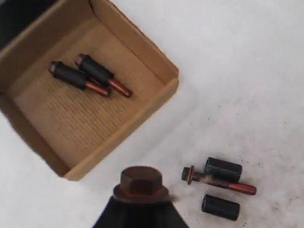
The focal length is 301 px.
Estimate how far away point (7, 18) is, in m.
0.441
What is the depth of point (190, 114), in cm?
37.1
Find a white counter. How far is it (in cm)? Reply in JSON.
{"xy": [280, 70], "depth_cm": 37.2}
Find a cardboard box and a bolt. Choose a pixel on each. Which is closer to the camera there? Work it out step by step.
Cardboard box: at (122, 134), depth ~ 34.5 cm
Bolt: at (141, 182), depth ~ 10.4 cm
Compare the depths: 10.4 < 34.5
Answer: bolt
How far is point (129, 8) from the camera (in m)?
0.418
